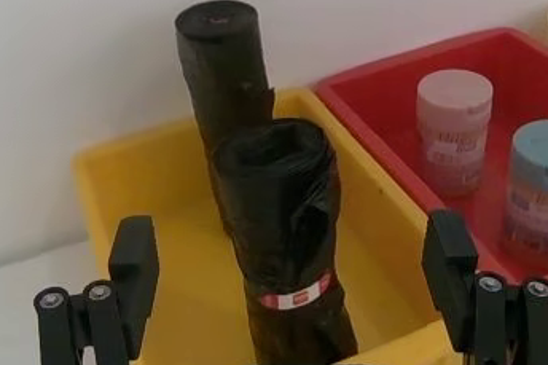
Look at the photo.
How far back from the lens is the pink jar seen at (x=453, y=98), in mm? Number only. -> 425
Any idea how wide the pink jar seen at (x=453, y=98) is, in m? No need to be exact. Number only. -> 0.04
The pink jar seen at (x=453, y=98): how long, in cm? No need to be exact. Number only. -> 9
